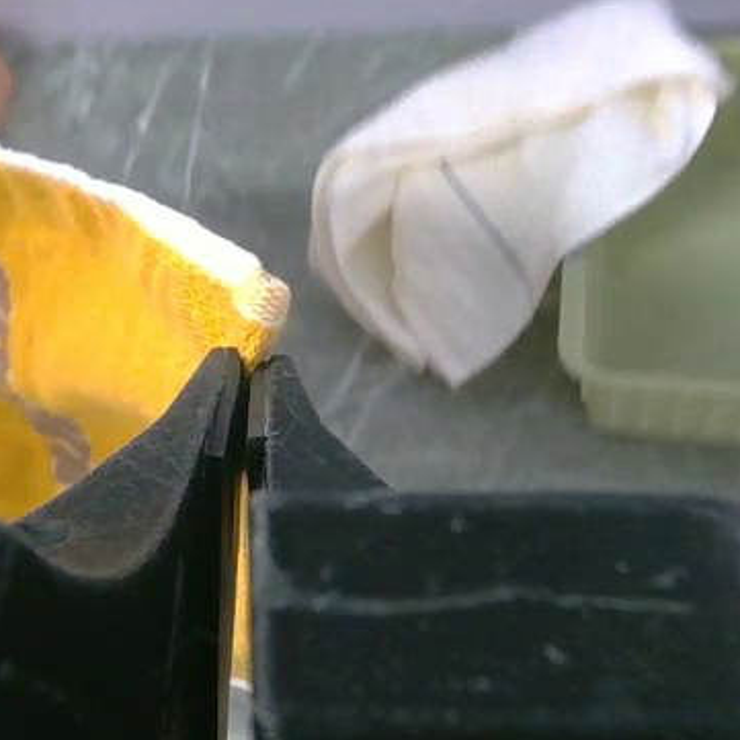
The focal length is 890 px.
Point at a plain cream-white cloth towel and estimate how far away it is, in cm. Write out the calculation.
Pixel: (533, 142)
Endpoints: (352, 315), (665, 2)
Span in the image = √((665 - 352)² + (315 - 2)²) = 443 px
Real span ≈ 23.6 cm
Distance from the camera = focal length × real span / span in the image = 890 × 23.6 / 443 = 47.4 cm
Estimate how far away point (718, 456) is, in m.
0.448
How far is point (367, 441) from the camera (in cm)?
50.1
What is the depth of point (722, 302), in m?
0.486
